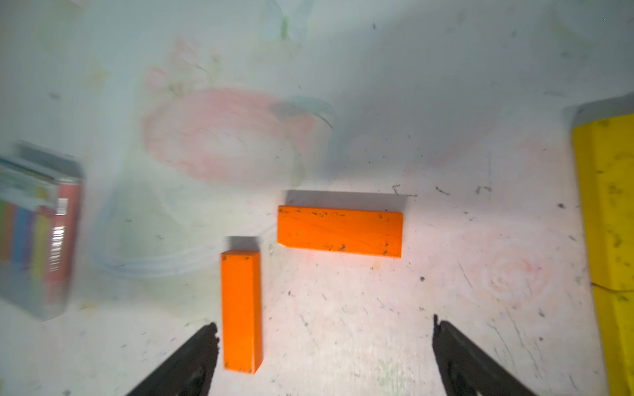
Question: Please give the horizontal and the vertical move that line up the jaws with the orange block @ (335, 230). Tell me briefly.
Answer: Needs 10 millimeters to the right and 3 millimeters up to point at the orange block @ (335, 230).

Question: The orange block @ (335, 230): how far in front of the fingers, along the direction the hand points? Tell me briefly.
Answer: Approximately 70 millimeters.

